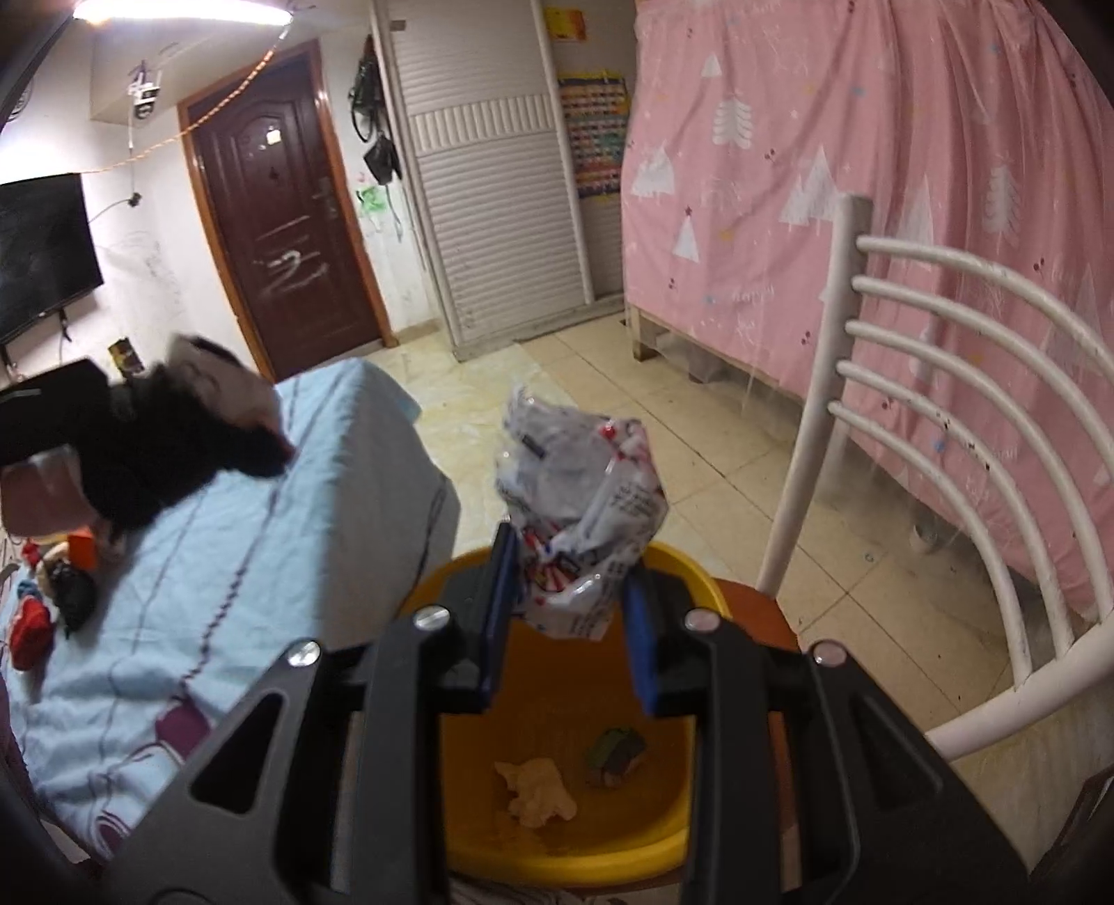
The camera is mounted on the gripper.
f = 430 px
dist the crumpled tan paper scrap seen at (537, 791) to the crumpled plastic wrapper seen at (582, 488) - 37.2 cm
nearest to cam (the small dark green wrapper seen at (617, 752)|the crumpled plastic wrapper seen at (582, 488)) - the crumpled plastic wrapper
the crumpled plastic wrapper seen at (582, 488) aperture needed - 3.8 cm
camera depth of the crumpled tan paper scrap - 30.1 cm
